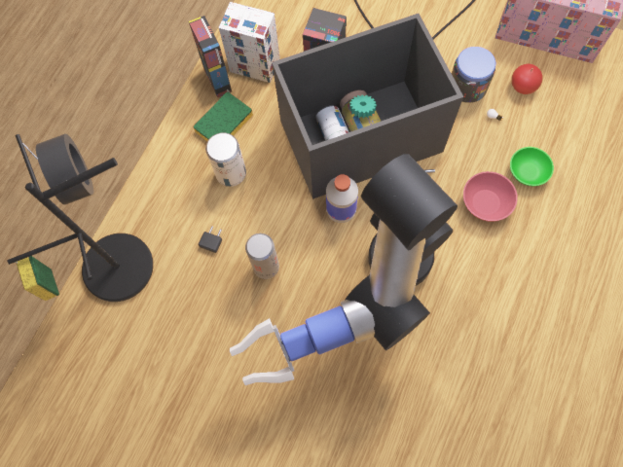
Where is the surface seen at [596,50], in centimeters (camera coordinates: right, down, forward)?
(62.0, -40.0, 138.6)

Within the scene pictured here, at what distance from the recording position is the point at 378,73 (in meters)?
1.352

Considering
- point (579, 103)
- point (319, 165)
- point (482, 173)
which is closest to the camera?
point (319, 165)

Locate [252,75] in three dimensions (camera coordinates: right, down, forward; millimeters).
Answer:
(-132, -355, 1429)

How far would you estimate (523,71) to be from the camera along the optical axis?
136.0cm

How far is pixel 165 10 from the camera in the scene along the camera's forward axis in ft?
7.478

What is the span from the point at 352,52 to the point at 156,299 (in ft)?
2.052

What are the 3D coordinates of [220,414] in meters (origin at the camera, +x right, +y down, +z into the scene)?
(-0.171, 0.341, 1.194)

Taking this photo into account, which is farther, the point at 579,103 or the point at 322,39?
the point at 579,103

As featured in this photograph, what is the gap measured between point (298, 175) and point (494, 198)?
0.412 metres

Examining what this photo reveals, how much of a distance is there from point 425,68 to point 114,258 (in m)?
0.733

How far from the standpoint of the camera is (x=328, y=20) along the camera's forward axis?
1.240 meters

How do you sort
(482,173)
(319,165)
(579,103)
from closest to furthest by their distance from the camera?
(319,165)
(482,173)
(579,103)

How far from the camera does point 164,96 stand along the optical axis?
7.080 ft

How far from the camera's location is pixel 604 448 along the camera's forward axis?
3.787ft

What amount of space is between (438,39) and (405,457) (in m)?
0.915

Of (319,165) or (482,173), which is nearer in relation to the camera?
(319,165)

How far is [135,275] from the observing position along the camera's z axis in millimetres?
1276

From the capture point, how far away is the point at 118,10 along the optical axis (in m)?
2.285

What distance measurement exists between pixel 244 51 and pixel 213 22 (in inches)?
39.28

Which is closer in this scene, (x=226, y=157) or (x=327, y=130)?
(x=226, y=157)

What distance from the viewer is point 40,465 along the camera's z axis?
1.172 m

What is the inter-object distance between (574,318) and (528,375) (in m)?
0.148
